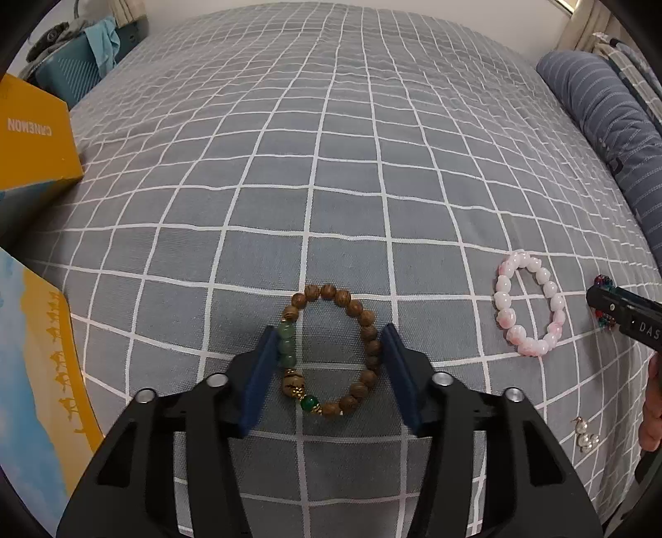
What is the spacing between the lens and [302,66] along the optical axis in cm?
29.0

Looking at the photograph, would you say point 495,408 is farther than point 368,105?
No

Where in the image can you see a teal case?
[70,74]

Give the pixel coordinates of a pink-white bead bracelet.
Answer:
(529,306)

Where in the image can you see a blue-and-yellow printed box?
(37,364)

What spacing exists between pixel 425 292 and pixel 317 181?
10.1cm

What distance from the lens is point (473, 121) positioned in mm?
243

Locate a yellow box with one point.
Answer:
[33,140]

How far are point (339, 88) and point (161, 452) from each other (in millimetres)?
346

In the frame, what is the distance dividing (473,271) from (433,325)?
4.8 cm

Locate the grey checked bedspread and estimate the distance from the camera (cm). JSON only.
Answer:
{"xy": [331, 165], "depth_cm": 17.6}

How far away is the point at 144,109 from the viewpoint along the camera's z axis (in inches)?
9.63

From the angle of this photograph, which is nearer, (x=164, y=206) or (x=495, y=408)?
(x=495, y=408)

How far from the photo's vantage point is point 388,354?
0.101 metres

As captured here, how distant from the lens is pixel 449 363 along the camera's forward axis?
11.5 centimetres

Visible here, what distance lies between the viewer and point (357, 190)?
0.166 m

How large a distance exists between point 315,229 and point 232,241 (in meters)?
0.049

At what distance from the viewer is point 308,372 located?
0.366 feet

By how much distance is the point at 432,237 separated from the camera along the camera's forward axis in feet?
0.495

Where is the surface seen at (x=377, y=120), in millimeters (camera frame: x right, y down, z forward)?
(48, -149, 215)

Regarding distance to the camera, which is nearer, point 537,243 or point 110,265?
point 110,265

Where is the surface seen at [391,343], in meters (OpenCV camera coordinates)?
(0.026, 0.029, 0.101)
